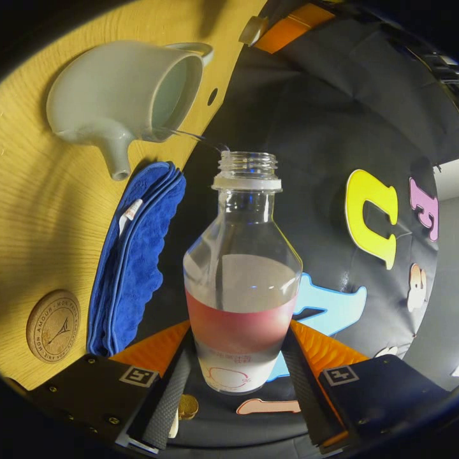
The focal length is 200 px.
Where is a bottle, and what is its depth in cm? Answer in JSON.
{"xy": [241, 259], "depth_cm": 8.2}
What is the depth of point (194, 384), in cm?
37.0
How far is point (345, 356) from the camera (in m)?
0.08
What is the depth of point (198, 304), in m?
0.09
